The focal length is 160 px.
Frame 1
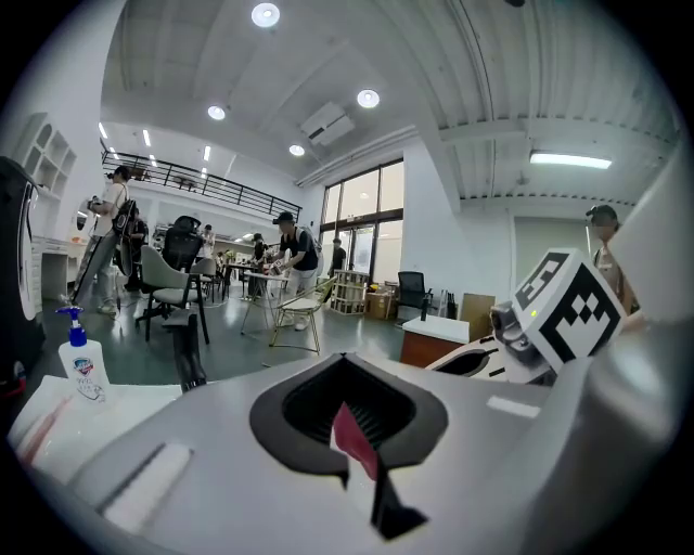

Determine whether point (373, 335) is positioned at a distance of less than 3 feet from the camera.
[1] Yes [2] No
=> [2] No
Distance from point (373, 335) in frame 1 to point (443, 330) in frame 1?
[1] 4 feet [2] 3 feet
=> [1] 4 feet
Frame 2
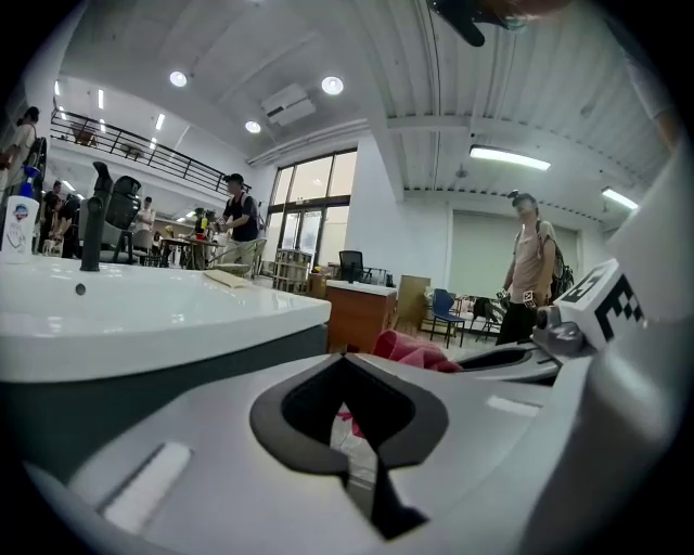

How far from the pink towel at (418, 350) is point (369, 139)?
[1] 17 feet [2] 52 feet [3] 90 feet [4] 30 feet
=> [1] 17 feet
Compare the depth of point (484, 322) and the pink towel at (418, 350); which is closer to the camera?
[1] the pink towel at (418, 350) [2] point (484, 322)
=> [1] the pink towel at (418, 350)
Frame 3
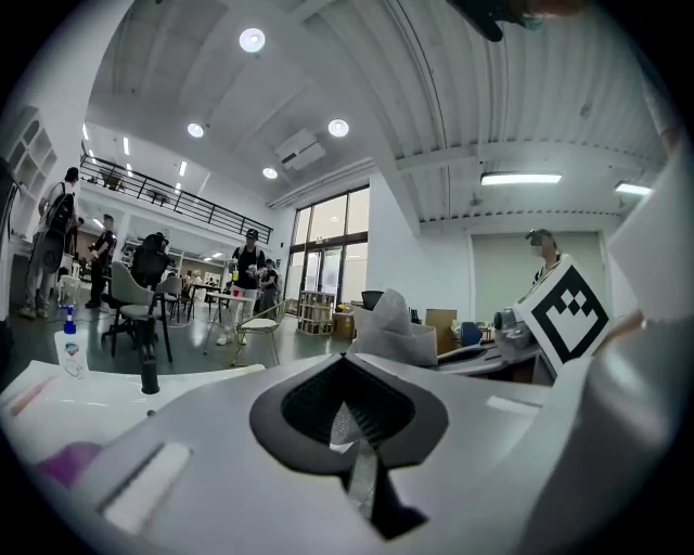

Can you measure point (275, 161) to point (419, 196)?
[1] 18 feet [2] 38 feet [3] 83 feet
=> [1] 18 feet
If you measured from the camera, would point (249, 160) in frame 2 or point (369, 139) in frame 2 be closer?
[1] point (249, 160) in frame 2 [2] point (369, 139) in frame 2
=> [2] point (369, 139) in frame 2
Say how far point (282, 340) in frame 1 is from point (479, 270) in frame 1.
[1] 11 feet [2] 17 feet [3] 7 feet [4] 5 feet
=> [1] 11 feet
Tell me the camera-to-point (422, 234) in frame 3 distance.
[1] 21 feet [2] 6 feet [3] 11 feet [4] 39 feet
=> [3] 11 feet
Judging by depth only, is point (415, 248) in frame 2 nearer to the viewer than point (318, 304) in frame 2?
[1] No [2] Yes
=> [1] No
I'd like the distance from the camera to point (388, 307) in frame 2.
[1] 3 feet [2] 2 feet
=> [1] 3 feet
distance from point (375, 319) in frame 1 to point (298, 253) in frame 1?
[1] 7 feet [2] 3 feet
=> [1] 7 feet
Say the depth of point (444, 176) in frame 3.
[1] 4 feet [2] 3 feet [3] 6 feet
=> [3] 6 feet
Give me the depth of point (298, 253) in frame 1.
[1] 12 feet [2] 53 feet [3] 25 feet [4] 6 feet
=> [4] 6 feet
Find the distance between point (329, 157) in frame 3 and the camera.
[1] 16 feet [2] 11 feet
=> [1] 16 feet
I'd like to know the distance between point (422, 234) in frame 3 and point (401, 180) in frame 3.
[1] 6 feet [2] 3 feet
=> [1] 6 feet
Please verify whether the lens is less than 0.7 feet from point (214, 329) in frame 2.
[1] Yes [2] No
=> [1] Yes
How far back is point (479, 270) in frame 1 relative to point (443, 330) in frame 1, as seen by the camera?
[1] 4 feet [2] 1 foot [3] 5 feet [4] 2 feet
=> [3] 5 feet
